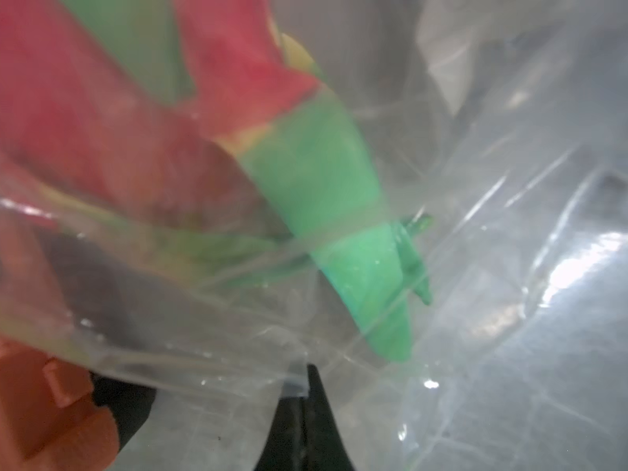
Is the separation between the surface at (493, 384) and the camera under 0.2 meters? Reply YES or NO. YES
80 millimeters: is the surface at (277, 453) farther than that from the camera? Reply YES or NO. NO
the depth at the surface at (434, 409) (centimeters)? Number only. 11.3
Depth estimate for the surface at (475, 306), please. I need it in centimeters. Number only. 10.5
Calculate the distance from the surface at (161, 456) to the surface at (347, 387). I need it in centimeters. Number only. 12.2
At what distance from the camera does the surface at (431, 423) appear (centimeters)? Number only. 11.4
